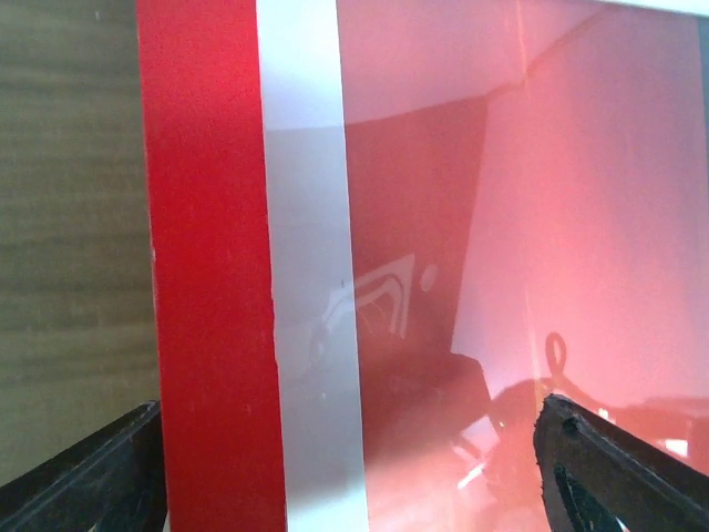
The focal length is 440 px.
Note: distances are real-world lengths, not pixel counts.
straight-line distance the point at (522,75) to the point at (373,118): 1.9 inches
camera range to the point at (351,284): 4.3 inches
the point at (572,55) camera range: 5.2 inches
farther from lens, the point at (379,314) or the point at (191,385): the point at (379,314)
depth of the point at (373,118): 4.4 inches
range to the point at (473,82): 4.8 inches
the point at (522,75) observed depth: 5.0 inches
